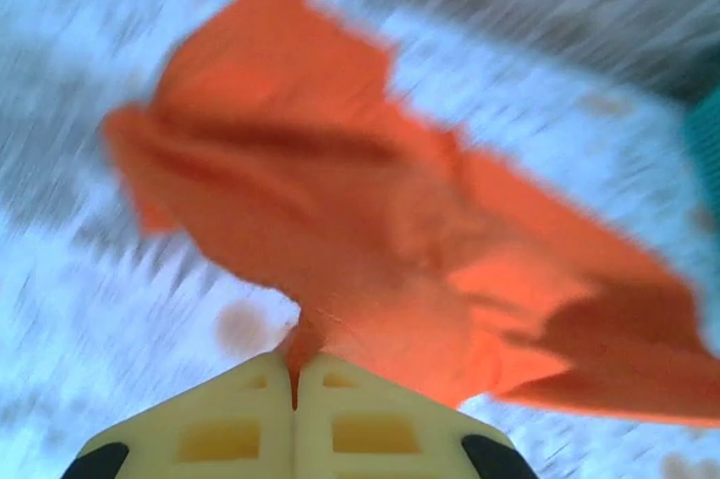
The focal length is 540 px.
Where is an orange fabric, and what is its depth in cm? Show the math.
Pixel: (434, 270)
Edges: (170, 62), (594, 414)
Span in pixels = sqrt((594 - 170)^2 + (414 - 62)^2) = 551 px
Real span: about 46.9 cm
Depth = focal length * real span / span in pixels = 540 * 46.9 / 551 = 46.0 cm
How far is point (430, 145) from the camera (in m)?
0.529
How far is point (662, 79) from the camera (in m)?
0.716
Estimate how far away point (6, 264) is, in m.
0.354
